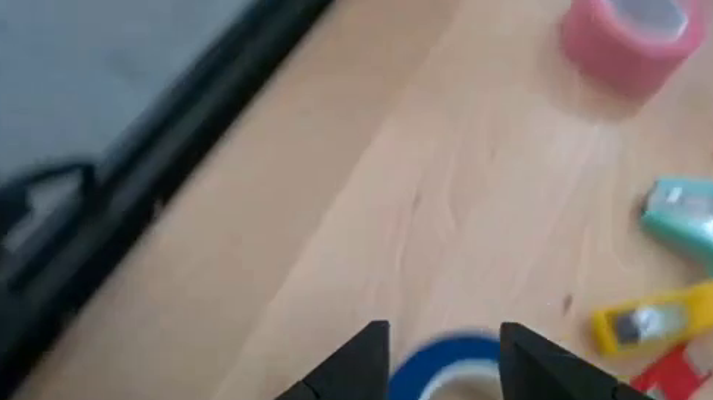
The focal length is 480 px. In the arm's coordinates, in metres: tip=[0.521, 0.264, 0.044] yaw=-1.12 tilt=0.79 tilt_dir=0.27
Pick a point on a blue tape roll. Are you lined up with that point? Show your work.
Blue tape roll: pixel (462, 352)
Going straight down, the gripper lands at: (412, 380)
Gap right in the picture: about 0.017 m
Gap up in the picture: about 0.010 m
Picture right, in the arm's axes = (cos(yaw), sin(yaw)) = (cos(-1.12), sin(-1.12)) = (0.436, -0.900)
Picture up, in the arm's axes = (-sin(yaw), cos(yaw)) = (0.900, 0.436)
Move = gap right * picture right + gap up * picture up = 0.017 * (0.436, -0.900) + 0.010 * (0.900, 0.436) = (0.016, -0.011) m
New position = tip + move = (0.521, 0.264) + (0.016, -0.011) = (0.537, 0.253) m
Length of the move = sqrt(0.016^2 + (-0.011)^2) = 0.019 m
Lined up (within 0.02 m)? 0.019 < 0.02, so yes
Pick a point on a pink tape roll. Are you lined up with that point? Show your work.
Pink tape roll: pixel (630, 38)
Going straight down, the gripper lands at: (412, 380)
Gap right in the picture: about 0.095 m
Gap up in the picture: about 0.147 m
Picture right, in the arm's axes = (cos(yaw), sin(yaw)) = (cos(-1.12), sin(-1.12)) = (0.436, -0.900)
Picture up, in the arm's axes = (-sin(yaw), cos(yaw)) = (0.900, 0.436)
Move = gap right * picture right + gap up * picture up = 0.095 * (0.436, -0.900) + 0.147 * (0.900, 0.436) = (0.174, -0.021) m
New position = tip + move = (0.521, 0.264) + (0.174, -0.021) = (0.695, 0.243) m
Length of the move = sqrt(0.174^2 + (-0.021)^2) = 0.175 m
Lined up (within 0.02 m)? 0.175 >= 0.02, so no
